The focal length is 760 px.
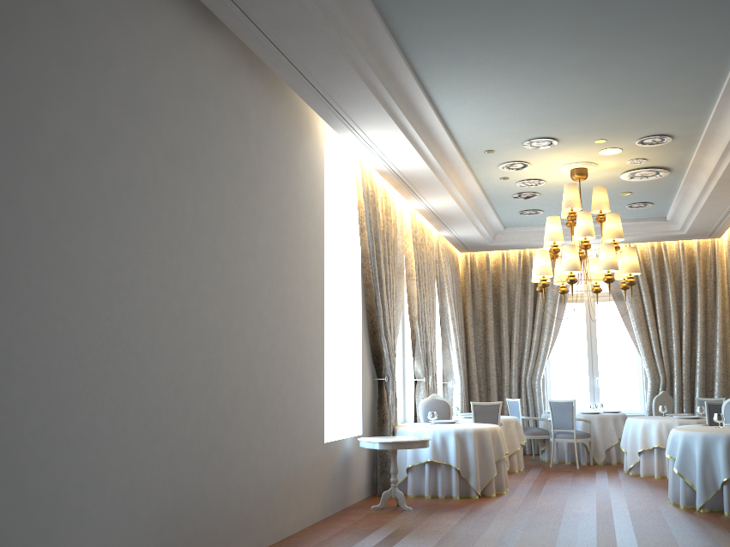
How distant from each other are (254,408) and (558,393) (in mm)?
16459

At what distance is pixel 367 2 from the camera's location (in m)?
5.82

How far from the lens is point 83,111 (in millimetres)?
4395

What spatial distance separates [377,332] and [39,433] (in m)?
6.04

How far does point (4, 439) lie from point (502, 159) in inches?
303

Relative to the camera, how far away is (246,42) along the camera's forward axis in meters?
6.03

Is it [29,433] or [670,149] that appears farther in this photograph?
[670,149]

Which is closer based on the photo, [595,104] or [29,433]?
[29,433]

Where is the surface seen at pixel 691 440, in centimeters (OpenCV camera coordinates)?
(359, 183, 835)

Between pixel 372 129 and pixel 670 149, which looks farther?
pixel 670 149

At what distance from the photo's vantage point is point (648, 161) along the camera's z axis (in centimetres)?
1024

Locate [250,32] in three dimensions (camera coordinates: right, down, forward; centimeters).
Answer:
(-88, -186, 585)

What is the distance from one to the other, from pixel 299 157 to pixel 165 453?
362 cm

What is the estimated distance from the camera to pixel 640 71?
7.28 meters

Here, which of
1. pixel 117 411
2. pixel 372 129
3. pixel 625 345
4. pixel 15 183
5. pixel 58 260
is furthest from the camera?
pixel 625 345

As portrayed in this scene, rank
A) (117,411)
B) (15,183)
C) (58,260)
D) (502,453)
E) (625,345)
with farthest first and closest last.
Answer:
(625,345) > (502,453) > (117,411) > (58,260) > (15,183)

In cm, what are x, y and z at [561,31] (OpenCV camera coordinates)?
(167, -205, 644)

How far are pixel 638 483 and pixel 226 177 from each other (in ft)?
24.4

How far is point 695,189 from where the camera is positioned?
1137 centimetres

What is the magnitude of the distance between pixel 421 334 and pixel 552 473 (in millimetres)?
2909

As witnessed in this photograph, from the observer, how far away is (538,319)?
15040mm

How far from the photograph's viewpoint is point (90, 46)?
4.49 meters

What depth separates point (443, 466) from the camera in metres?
9.27
